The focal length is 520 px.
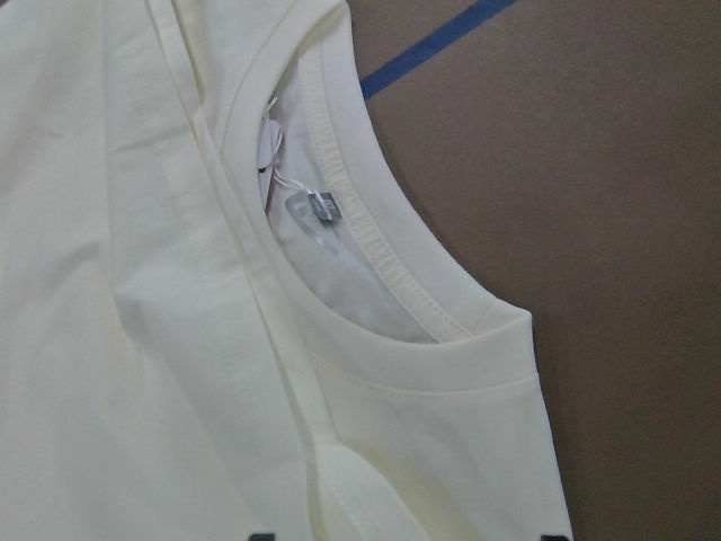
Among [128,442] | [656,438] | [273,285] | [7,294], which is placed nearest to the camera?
[656,438]

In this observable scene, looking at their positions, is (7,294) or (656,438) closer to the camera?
(656,438)

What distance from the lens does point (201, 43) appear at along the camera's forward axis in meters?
0.275

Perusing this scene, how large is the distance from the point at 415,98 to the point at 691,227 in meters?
0.119

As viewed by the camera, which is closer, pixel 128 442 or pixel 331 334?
pixel 331 334

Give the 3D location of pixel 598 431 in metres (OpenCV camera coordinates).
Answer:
(0.085, 0.058, 0.187)

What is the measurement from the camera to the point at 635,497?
180mm

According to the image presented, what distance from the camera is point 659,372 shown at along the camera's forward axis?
182mm

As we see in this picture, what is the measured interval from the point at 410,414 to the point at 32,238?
0.239 meters

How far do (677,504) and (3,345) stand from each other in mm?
333

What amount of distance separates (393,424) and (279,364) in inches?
2.20

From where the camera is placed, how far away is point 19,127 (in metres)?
0.316

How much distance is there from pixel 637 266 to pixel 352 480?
0.136 metres

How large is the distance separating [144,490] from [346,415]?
110 mm

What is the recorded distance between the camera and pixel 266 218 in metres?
0.241

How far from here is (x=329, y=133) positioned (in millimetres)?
233

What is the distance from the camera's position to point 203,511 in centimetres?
23.5

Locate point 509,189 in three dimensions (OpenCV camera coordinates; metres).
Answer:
(0.059, -0.032, 0.209)

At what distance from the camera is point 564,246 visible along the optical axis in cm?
19.9

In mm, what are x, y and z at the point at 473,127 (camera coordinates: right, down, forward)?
(47, -59, 218)

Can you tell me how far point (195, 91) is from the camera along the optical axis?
0.892 ft

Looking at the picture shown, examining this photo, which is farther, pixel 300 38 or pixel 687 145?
pixel 300 38

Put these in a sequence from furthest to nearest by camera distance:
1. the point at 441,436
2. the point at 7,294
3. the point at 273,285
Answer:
the point at 7,294 > the point at 273,285 > the point at 441,436
